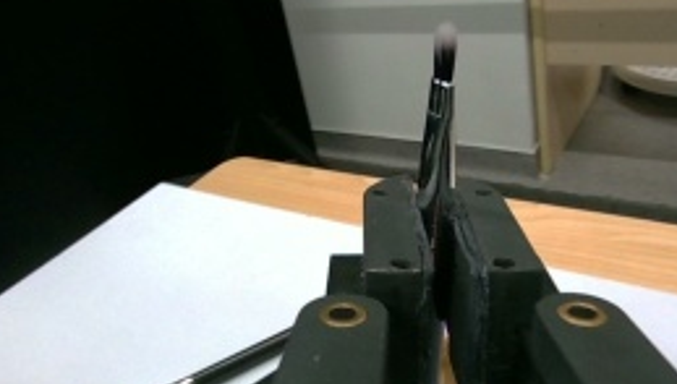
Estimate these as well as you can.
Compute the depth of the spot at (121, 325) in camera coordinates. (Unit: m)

0.429 metres.

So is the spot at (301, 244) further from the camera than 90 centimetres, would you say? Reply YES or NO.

NO.

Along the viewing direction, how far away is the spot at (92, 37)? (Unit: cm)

138.7 centimetres.

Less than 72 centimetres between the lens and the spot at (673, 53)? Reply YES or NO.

NO.

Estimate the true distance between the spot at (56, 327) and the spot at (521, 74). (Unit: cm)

124.2 centimetres.

